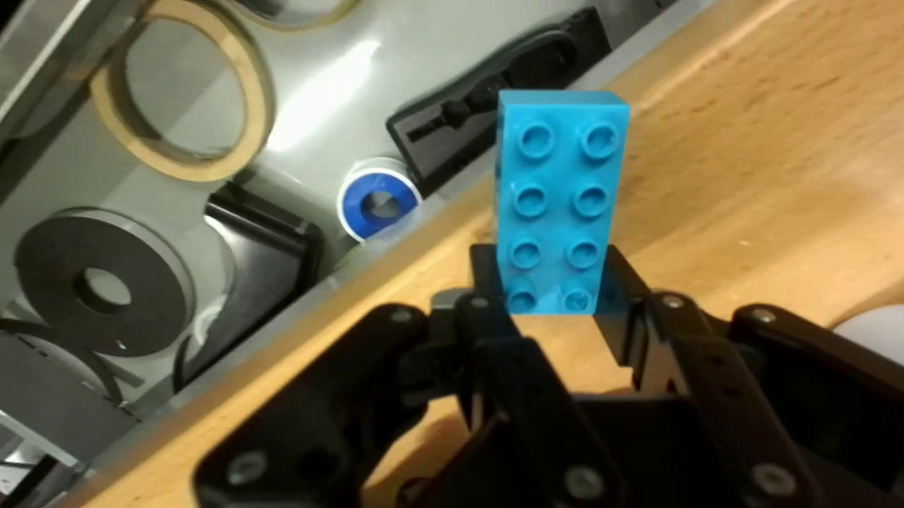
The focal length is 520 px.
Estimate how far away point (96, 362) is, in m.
0.422
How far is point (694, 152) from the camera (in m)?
0.167
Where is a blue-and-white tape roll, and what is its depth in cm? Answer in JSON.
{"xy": [356, 206], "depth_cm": 31.3}
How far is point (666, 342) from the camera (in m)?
0.104
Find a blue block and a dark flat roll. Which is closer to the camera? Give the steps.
Blue block: at (558, 197), depth ≈ 14.5 cm
Dark flat roll: at (52, 275), depth ≈ 38.1 cm
Depths: 14.5 < 38.1
Closer: blue block
